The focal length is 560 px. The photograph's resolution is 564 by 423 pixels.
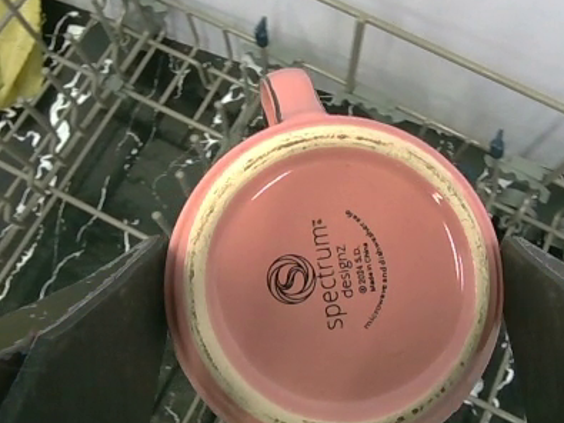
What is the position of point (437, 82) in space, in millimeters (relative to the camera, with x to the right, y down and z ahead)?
(105, -87, 364)

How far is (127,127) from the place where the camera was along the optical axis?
46.3 centimetres

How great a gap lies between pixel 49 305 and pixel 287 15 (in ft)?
0.954

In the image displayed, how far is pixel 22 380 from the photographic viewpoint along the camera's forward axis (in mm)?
80

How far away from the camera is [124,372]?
4.51 inches

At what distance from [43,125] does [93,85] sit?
5.2 centimetres

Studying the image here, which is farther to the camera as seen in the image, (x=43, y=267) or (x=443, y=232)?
(x=43, y=267)

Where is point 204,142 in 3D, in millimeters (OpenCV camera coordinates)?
(-61, -56, 456)

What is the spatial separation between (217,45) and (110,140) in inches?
4.60

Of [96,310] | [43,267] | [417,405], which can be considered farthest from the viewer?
[43,267]

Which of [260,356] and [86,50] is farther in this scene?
[86,50]

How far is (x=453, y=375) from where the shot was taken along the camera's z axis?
0.431 feet

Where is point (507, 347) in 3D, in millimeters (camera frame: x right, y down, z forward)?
(165, 100, 400)

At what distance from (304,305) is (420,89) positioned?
0.280 m

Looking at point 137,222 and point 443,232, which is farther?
point 137,222

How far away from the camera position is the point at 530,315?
0.387 feet

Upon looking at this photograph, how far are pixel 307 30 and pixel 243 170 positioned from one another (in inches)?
9.85

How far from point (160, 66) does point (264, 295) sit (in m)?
0.374

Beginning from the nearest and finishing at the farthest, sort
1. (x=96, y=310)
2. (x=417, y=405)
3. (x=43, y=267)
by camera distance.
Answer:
(x=96, y=310)
(x=417, y=405)
(x=43, y=267)

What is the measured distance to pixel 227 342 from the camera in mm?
135

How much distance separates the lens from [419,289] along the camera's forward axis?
13.6 cm

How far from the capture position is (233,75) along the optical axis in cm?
46.5

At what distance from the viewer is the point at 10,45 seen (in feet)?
1.505
